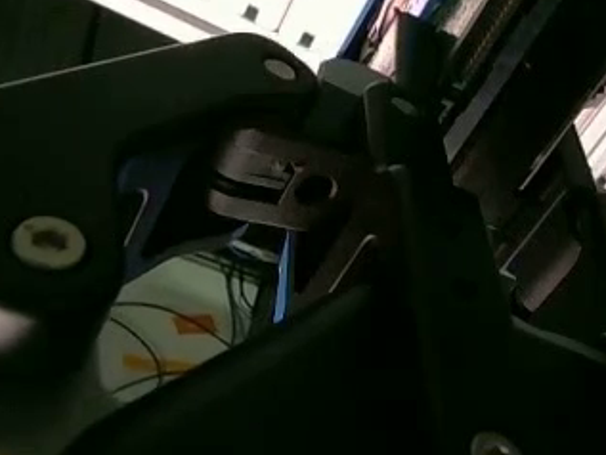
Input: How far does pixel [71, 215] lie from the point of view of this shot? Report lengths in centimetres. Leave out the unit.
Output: 7.8
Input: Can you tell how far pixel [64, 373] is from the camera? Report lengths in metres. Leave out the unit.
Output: 0.076
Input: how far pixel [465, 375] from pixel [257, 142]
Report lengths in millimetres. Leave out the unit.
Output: 46
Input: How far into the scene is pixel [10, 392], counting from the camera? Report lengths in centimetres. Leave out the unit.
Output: 7.4
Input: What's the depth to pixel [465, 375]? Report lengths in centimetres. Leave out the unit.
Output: 7.4
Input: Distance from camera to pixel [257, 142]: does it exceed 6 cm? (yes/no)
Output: yes
